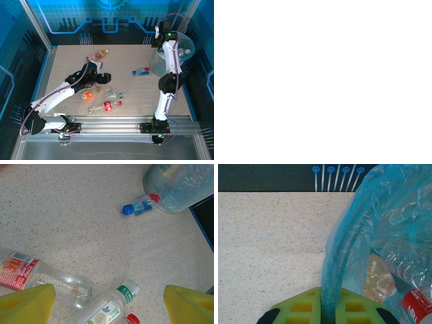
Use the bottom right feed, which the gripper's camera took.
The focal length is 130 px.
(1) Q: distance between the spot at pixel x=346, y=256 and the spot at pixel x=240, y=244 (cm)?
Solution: Around 36.4 centimeters.
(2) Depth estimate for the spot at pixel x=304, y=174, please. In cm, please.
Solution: Around 32.9 centimeters.
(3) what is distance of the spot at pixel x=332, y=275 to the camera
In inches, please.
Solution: Around 2.9 inches.
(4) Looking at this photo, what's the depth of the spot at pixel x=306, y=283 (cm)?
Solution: Around 34.0 centimeters.
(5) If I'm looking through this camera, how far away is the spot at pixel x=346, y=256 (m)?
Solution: Around 0.077 meters.
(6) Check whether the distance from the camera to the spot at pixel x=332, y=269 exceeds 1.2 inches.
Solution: Yes.
